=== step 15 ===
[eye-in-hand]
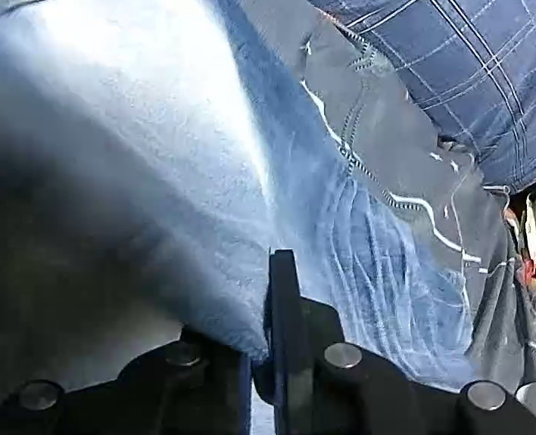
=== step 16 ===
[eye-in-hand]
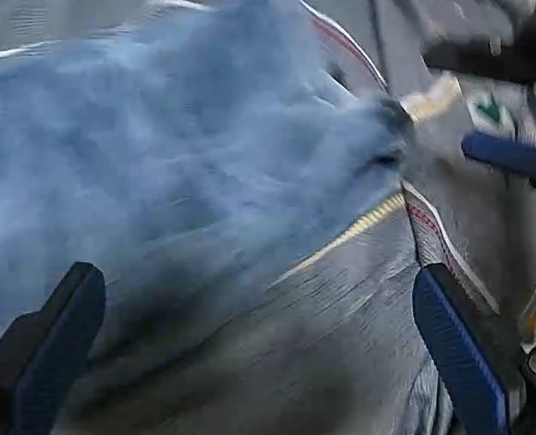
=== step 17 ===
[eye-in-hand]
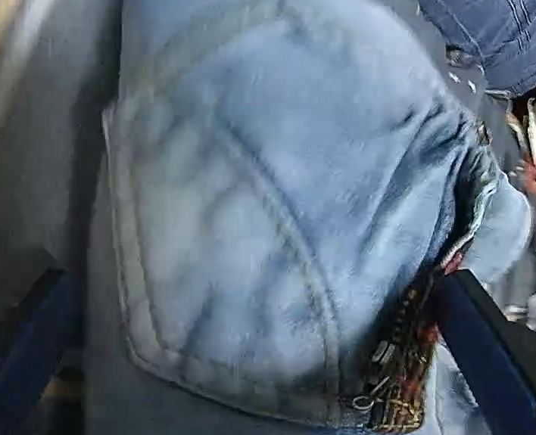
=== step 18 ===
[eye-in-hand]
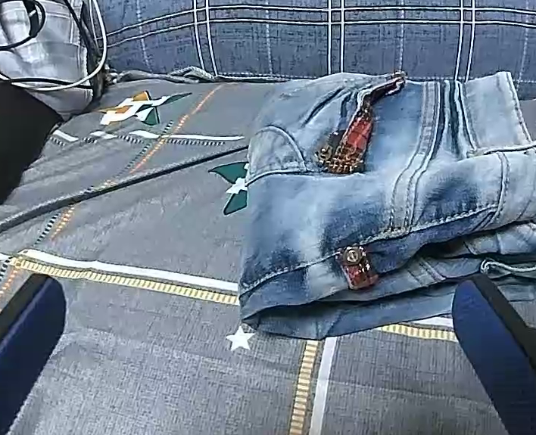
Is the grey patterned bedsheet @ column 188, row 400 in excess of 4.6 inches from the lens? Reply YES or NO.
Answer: YES
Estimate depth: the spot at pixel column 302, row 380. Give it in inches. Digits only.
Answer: 10.1
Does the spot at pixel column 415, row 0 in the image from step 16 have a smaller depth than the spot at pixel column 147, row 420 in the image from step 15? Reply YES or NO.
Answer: NO
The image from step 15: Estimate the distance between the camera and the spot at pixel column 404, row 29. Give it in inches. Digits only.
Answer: 17.1
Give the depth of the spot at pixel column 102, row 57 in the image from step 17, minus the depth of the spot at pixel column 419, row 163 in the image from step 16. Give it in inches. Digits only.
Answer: -5.0
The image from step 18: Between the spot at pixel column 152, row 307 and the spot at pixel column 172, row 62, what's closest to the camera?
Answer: spot at pixel column 152, row 307
